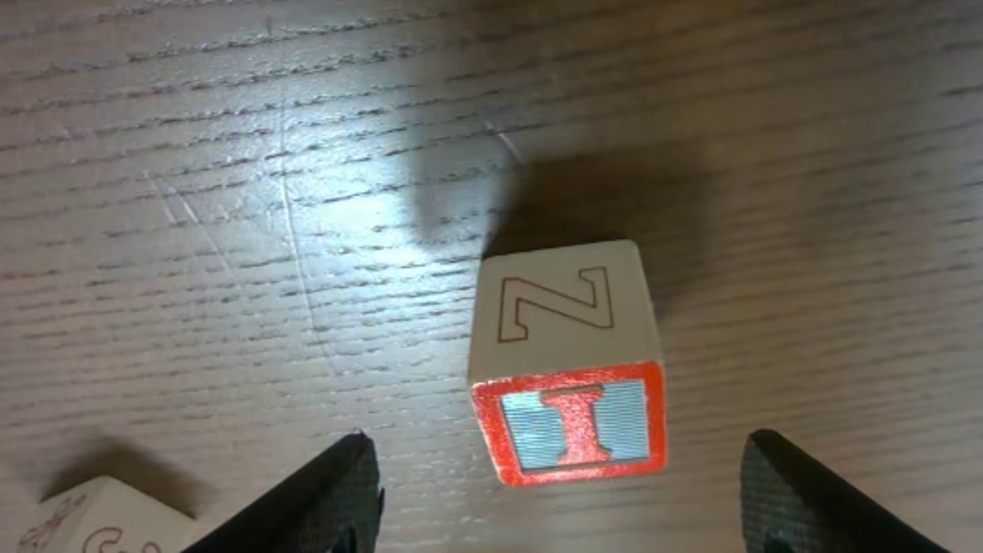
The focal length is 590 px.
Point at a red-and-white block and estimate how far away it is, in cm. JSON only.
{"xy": [566, 374], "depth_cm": 8.7}
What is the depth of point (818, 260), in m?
0.113
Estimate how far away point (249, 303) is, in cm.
11.5
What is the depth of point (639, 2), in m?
0.082
